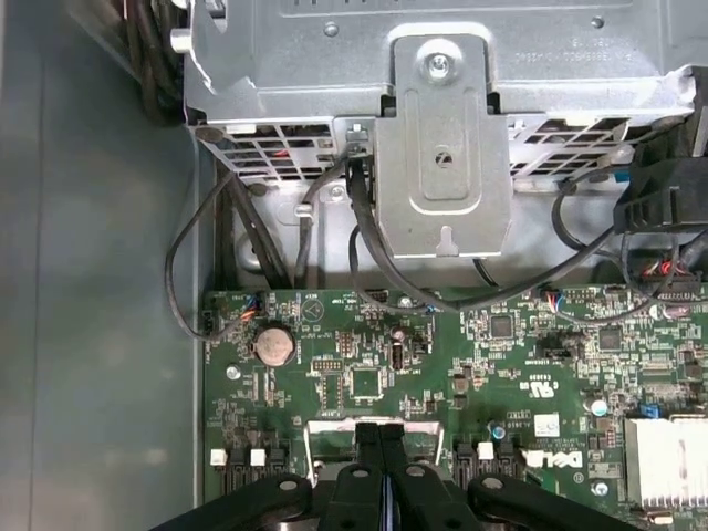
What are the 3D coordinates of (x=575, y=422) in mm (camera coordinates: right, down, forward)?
(120, 81, 233)

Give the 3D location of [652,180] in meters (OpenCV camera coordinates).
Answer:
(0.121, -0.036, 0.175)

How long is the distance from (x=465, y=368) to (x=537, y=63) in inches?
5.87

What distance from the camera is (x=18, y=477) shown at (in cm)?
11.4

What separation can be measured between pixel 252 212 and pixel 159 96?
0.08 meters

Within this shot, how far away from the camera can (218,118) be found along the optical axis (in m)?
0.17

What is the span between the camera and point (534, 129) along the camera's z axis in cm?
18.0

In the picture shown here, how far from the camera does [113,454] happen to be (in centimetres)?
15.8

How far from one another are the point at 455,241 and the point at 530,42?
0.08 m

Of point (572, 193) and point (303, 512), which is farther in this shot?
point (572, 193)

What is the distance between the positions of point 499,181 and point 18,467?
0.17 meters

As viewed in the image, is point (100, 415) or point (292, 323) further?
point (292, 323)

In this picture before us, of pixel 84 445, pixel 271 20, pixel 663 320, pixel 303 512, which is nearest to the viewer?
pixel 303 512

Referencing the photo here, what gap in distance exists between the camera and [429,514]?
8.6cm

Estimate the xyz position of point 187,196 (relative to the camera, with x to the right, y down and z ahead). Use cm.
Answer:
(-8.5, -3.9, 22.8)

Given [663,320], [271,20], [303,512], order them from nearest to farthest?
[303,512]
[271,20]
[663,320]

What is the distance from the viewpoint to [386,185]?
16.1 centimetres

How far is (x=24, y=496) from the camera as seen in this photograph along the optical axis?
0.12 m

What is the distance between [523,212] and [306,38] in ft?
0.52

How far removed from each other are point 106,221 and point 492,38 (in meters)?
0.16

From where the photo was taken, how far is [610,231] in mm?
218

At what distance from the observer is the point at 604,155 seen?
0.21m

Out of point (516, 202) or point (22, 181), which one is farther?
point (516, 202)
